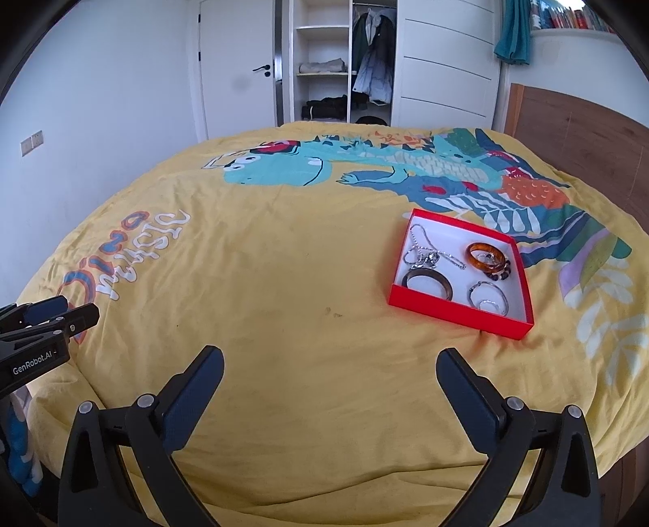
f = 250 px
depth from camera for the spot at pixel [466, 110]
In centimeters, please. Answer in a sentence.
Its depth is about 123.1 centimetres.
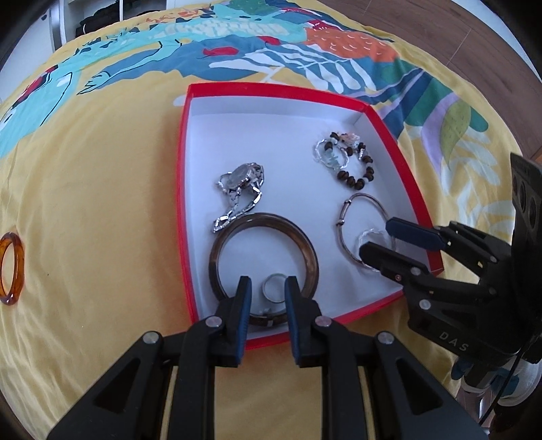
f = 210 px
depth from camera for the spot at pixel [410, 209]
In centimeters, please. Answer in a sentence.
Its depth is about 17.2 centimetres.
